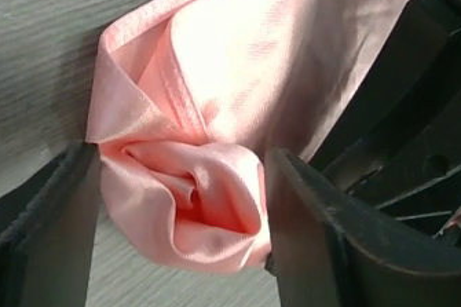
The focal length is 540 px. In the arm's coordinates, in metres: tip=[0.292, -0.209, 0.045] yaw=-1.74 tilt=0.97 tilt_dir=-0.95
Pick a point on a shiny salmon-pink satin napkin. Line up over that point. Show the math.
Shiny salmon-pink satin napkin: at (242, 62)
Going straight down, the gripper lands at: (123, 137)
Error right in the picture ≈ 0.066 m
Error up in the picture ≈ 0.012 m
Picture right, in the arm's axes = (cos(yaw), sin(yaw)) = (cos(-1.74), sin(-1.74)) = (-0.168, -0.986)
Picture up, in the arm's axes = (-sin(yaw), cos(yaw)) = (0.986, -0.168)
Move = error right * picture right + error up * picture up = 0.066 * (-0.168, -0.986) + 0.012 * (0.986, -0.168) = (0.001, -0.067) m
New position = tip + move = (0.292, -0.209) + (0.001, -0.067) = (0.293, -0.276) m
Distance to move = sqrt(0.001^2 + (-0.067)^2) = 0.067 m
Lined up already (within 0.02 m)? 0.067 >= 0.02, so no
